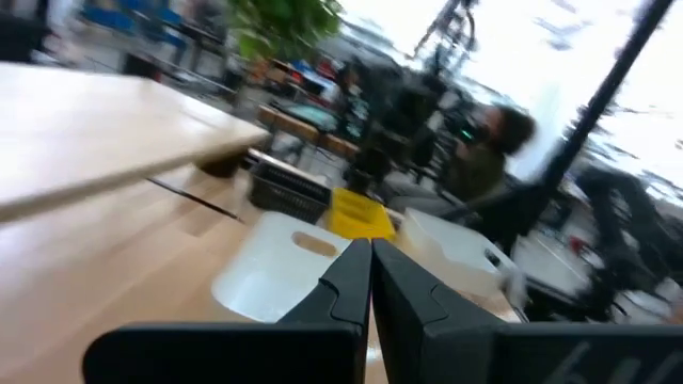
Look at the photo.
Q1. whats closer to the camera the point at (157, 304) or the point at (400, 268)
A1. That would be the point at (400, 268).

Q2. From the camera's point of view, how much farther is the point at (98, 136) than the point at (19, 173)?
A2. 8.2 centimetres farther.

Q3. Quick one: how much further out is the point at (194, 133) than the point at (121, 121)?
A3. Around 5.6 centimetres, I think.

